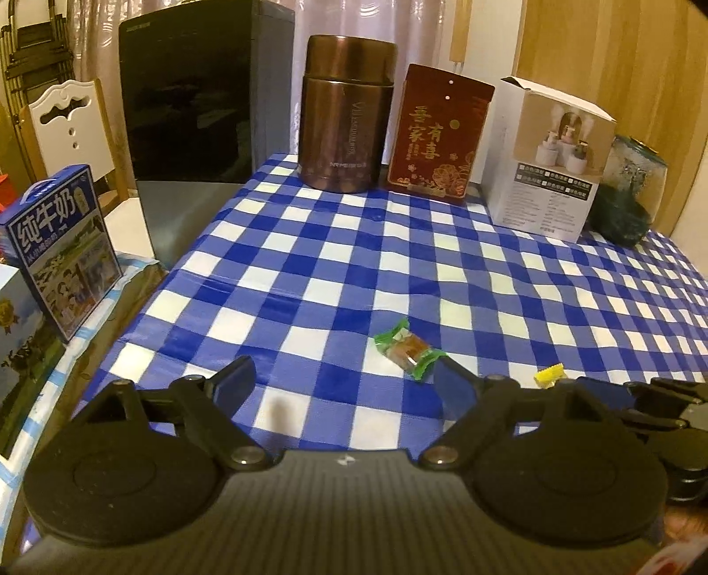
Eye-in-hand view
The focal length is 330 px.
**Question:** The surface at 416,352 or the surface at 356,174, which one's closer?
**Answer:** the surface at 416,352

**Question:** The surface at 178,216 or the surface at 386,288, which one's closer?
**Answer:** the surface at 386,288

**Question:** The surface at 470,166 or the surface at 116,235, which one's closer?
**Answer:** the surface at 470,166

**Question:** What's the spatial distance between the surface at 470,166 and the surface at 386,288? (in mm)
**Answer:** around 222 millimetres

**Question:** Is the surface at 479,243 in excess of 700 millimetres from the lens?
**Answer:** no

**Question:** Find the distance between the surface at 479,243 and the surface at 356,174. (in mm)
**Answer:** around 169 millimetres

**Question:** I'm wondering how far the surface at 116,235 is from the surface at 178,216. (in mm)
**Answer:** around 385 millimetres

